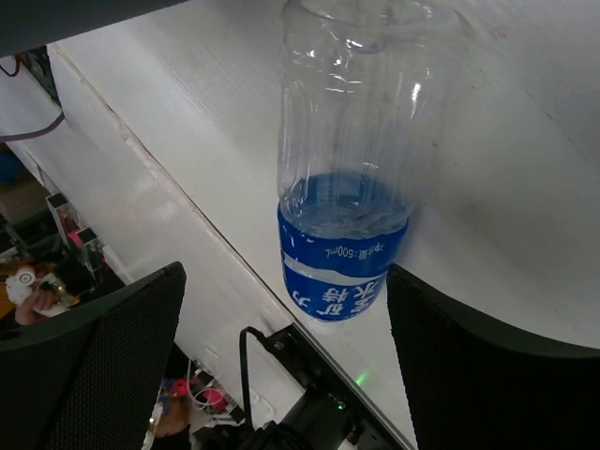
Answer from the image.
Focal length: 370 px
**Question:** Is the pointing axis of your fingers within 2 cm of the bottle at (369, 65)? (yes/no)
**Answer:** no

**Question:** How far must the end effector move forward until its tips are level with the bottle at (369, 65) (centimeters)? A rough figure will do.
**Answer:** 9 cm

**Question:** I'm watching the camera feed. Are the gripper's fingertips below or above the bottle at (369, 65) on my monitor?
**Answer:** below

